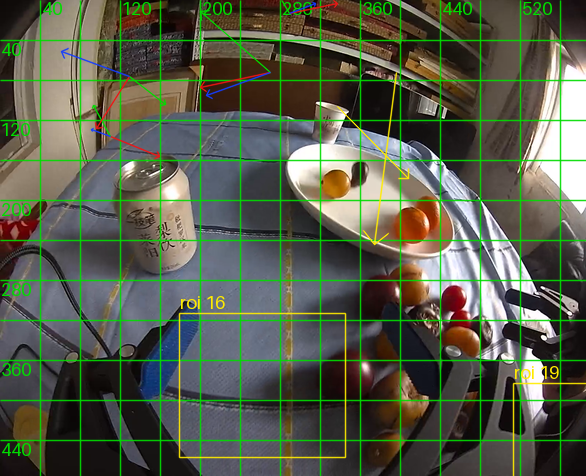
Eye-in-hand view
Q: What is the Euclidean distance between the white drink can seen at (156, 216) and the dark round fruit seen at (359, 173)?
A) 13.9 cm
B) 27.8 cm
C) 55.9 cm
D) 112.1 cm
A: B) 27.8 cm
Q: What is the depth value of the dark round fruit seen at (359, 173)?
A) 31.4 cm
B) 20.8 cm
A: A) 31.4 cm
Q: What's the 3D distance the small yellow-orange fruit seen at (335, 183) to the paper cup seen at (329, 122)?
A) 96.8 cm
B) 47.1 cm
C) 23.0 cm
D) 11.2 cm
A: C) 23.0 cm
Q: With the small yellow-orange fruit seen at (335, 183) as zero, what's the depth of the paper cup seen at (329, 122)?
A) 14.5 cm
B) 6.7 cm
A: A) 14.5 cm
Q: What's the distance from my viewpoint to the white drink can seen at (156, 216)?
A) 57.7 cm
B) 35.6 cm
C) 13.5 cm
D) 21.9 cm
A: C) 13.5 cm
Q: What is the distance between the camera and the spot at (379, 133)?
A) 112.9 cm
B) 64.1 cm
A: A) 112.9 cm
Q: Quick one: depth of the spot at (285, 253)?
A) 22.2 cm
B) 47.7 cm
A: A) 22.2 cm
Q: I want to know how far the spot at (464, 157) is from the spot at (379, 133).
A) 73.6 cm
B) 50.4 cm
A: A) 73.6 cm
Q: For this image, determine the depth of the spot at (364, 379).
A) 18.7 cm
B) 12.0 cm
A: B) 12.0 cm
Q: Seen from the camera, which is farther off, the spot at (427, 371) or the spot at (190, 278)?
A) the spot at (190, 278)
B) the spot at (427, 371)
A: A) the spot at (190, 278)
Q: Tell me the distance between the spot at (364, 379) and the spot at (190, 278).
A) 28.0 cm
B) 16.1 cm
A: B) 16.1 cm
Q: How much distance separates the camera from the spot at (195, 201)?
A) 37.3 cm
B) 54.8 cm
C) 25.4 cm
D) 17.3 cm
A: C) 25.4 cm
